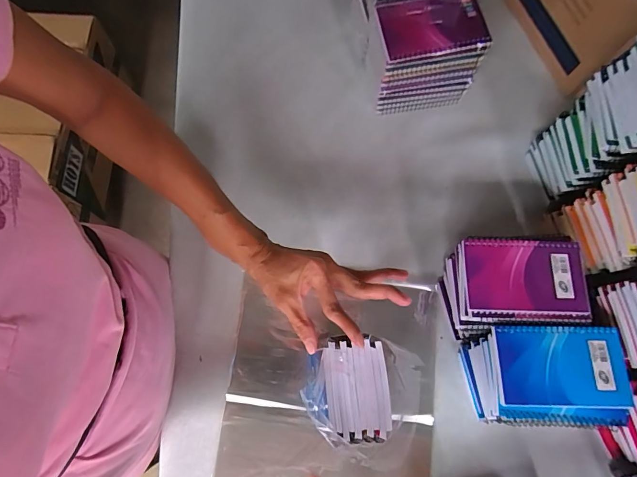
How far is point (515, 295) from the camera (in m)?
0.418
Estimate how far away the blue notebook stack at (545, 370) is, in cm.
43.9
